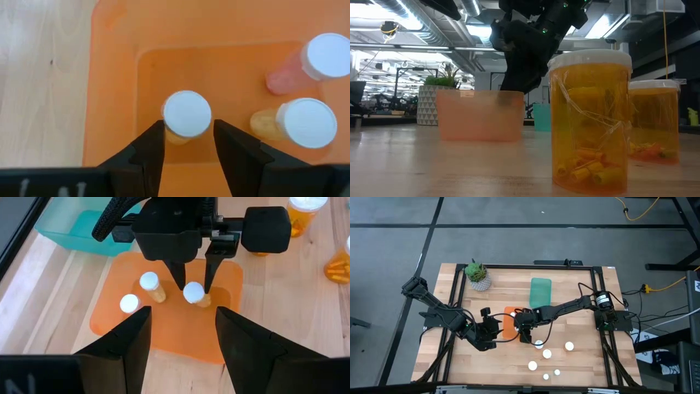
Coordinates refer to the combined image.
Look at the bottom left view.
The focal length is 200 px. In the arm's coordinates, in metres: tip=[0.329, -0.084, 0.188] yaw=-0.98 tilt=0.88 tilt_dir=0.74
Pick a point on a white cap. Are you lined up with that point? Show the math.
White cap: pixel (193, 292)
Spot straight below the gripper: (198, 367)
Gap right in the image ≈ 0.003 m
Gap up in the image ≈ 0.082 m
Image right, in the arm's axes = (cos(yaw), sin(yaw)) = (cos(-0.98), sin(-0.98)) = (0.557, -0.830)
Image up, in the arm's axes = (-sin(yaw), cos(yaw)) = (0.830, 0.557)
Move = gap right × image right + gap up × image up = 0.003 × (0.557, -0.830) + 0.082 × (0.830, 0.557) = (0.070, 0.043) m
Goal = tip + move = (0.329, -0.084) + (0.070, 0.043) = (0.399, -0.041) m
Length of the move = √(0.070² + 0.043²) = 0.082 m
Lined up (within 0.02 m)? 0.082 ≥ 0.02, so no
